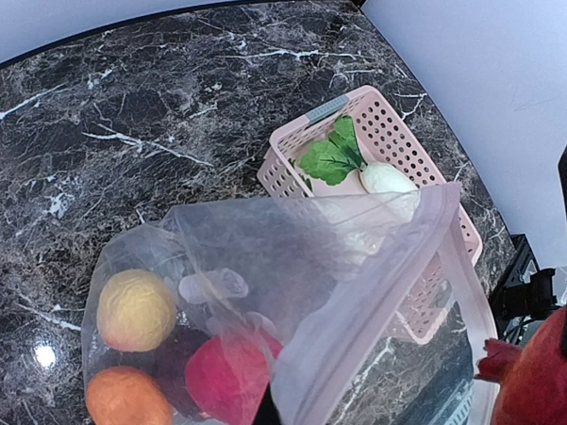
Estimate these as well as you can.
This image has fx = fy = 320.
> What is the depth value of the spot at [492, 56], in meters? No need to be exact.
I'd estimate 0.53 m.
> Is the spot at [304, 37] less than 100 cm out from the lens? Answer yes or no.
yes
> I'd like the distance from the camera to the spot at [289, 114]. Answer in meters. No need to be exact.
Roughly 0.46 m.
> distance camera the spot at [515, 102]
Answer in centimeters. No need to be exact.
The depth is 54 cm.
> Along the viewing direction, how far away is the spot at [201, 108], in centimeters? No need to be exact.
Roughly 41 cm.
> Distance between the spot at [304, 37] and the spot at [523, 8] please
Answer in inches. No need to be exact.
18 in or so.
